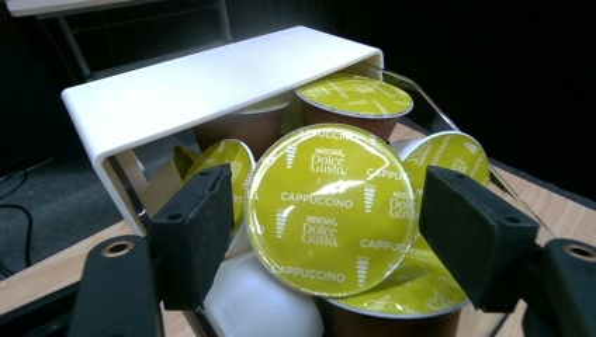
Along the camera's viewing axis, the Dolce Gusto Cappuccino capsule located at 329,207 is 8.2 cm out.
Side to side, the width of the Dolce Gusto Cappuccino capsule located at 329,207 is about 4.6 cm.
